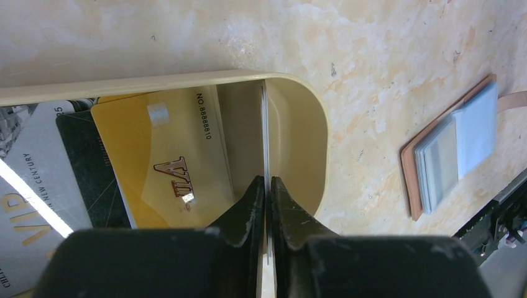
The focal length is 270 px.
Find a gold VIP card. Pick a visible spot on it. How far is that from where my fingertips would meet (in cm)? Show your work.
Where the fingertips would meet: pixel (267, 184), depth: about 14.9 cm
Gold VIP card: pixel (160, 130), depth: about 13.4 cm
Ahead = object depth - fingertip depth = 13.4 - 14.9 = -1.5 cm
Right of the fingertips: about -5.4 cm
Down from the fingertips: about -2.9 cm
Total distance = sqrt(ahead^2 + right^2 + down^2) = sqrt((-1.5)^2 + (-5.4)^2 + (-2.9)^2) = 6.3 cm
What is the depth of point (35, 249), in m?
0.12
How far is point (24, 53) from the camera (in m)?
0.11
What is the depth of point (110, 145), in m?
0.12
